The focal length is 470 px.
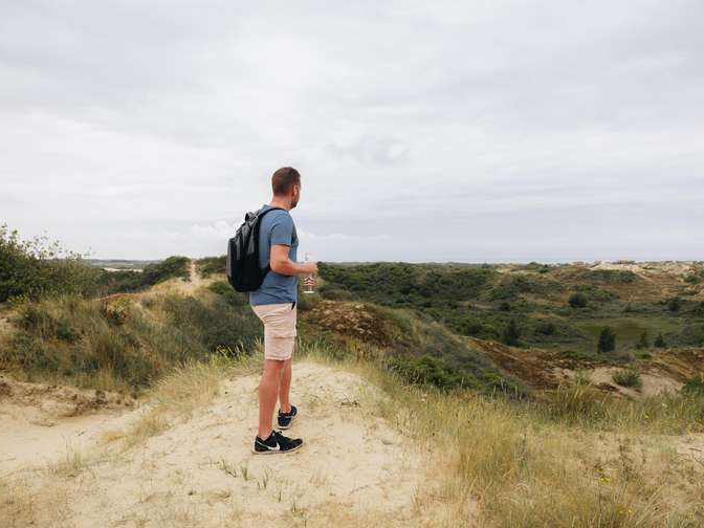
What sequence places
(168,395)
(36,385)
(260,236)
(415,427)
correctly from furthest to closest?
(36,385) → (168,395) → (415,427) → (260,236)

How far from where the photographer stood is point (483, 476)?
3.43m

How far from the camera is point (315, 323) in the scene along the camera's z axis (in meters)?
14.8

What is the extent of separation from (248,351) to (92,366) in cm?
295

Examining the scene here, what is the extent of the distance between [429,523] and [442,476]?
0.52m

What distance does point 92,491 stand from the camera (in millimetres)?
3669

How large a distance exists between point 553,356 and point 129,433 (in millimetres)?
18239

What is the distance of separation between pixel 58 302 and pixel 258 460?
7.46 m

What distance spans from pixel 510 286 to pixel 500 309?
1161 centimetres

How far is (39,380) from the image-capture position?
24.2 ft

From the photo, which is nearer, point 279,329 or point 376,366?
point 279,329

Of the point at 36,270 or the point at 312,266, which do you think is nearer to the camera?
the point at 312,266

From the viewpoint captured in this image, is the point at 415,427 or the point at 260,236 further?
the point at 415,427

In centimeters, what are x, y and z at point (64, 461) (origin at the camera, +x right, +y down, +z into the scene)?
(-271, 186, 446)

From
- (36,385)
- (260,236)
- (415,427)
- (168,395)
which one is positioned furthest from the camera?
(36,385)

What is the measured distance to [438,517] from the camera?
3.07 m

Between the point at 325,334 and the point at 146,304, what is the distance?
4860 millimetres

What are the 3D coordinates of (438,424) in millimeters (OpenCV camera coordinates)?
(801, 1488, 4277)

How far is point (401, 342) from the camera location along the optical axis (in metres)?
15.4

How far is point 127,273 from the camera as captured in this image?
1425 inches

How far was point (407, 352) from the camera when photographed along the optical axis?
47.5ft

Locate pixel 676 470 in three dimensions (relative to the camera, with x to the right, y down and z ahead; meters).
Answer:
(2.72, 1.74, 3.83)

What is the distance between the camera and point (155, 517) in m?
3.23
